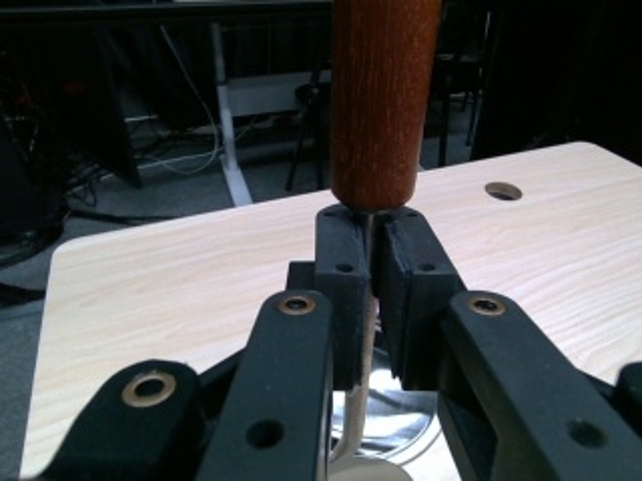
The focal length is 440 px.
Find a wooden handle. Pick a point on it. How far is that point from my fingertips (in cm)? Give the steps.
Where the fingertips would meet: at (376, 248), depth ~ 11.2 cm
Wooden handle: at (386, 29), depth ~ 8.0 cm
Forward = object depth - fingertip depth = 8.0 - 11.2 = -3.2 cm
Right of the fingertips ~ -0.1 cm
Down from the fingertips ~ -4.1 cm
Distance = sqrt(forward**2 + right**2 + down**2) = sqrt((-3.2)**2 + (-0.1)**2 + (-4.1)**2) = 5.2 cm
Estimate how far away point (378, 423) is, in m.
0.320
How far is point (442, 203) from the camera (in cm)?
56.6
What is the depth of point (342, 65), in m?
0.087
